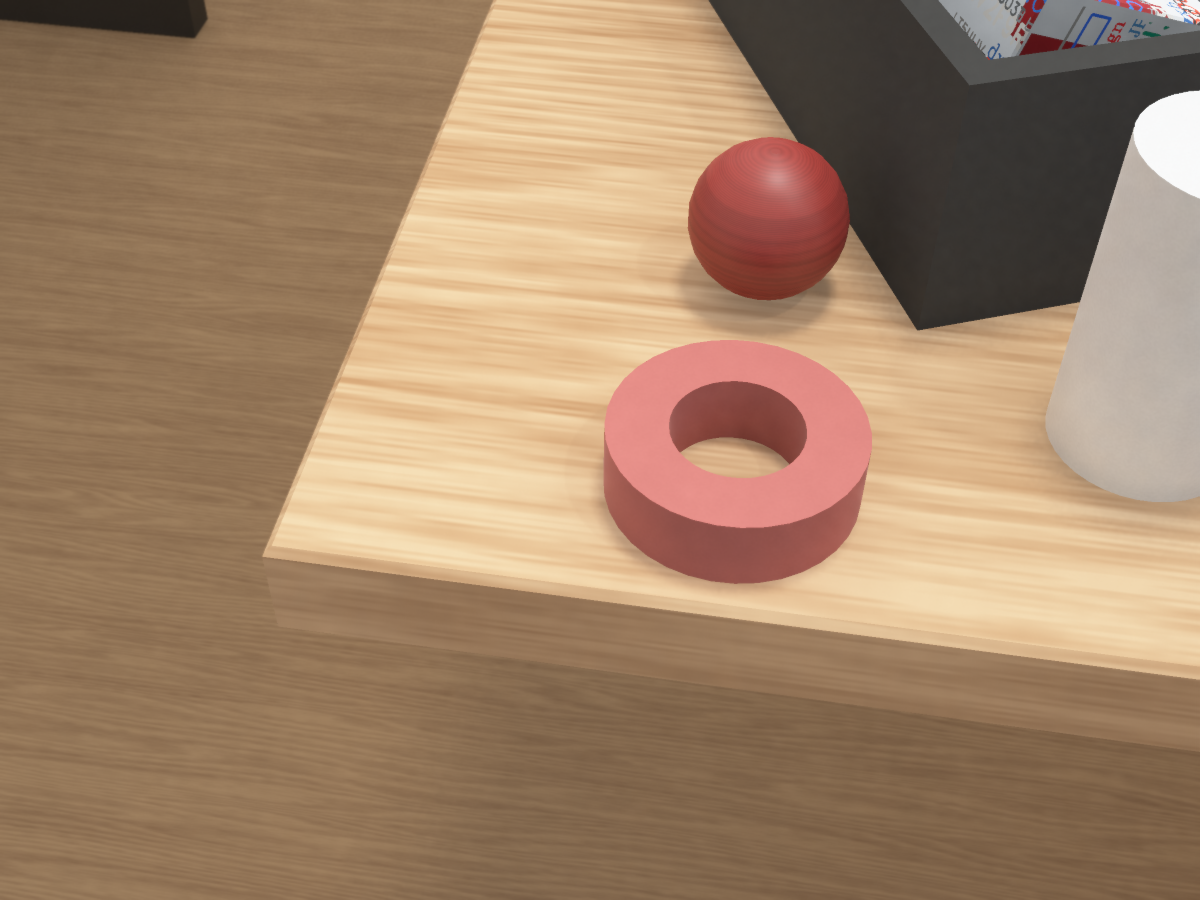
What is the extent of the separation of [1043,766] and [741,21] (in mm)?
717

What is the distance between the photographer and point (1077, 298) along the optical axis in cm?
41.0

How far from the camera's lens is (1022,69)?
354 millimetres

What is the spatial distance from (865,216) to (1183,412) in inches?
4.59

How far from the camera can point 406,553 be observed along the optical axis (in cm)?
34.6

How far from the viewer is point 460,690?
1.094 meters

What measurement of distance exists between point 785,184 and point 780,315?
4.0 cm

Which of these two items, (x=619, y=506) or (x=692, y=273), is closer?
(x=619, y=506)

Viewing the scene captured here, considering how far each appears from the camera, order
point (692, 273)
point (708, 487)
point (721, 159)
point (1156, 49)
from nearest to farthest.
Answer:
point (708, 487), point (1156, 49), point (721, 159), point (692, 273)

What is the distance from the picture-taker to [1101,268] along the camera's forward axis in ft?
1.105

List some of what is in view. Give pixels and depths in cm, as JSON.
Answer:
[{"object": "ball", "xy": [768, 218], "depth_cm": 38.0}]

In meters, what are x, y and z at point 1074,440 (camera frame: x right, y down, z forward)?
(0.114, -0.002, 0.362)

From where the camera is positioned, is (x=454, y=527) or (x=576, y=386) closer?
(x=454, y=527)

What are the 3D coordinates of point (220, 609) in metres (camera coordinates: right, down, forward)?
(-0.288, 0.121, 1.144)

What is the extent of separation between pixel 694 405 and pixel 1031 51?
0.483 ft

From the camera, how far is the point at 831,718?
108.1cm

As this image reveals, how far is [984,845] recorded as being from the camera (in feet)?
3.315

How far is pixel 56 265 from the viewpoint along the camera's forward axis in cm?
143.3
